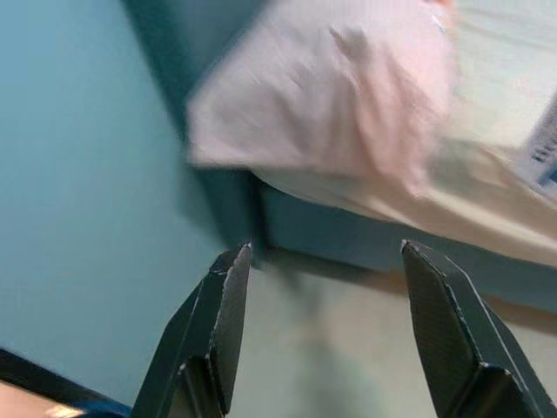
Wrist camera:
- Pick the farther one: the spot at x=467, y=59 or the spot at x=447, y=212.
= spot at x=467, y=59
- What depth would a depth sensor at the camera report for the spot at x=503, y=93 (centimeters)? Leave out the unit.
= 57.4
- How far back from the lens is the spot at x=308, y=187 (centimeters)? Leave out the unit.
= 58.4
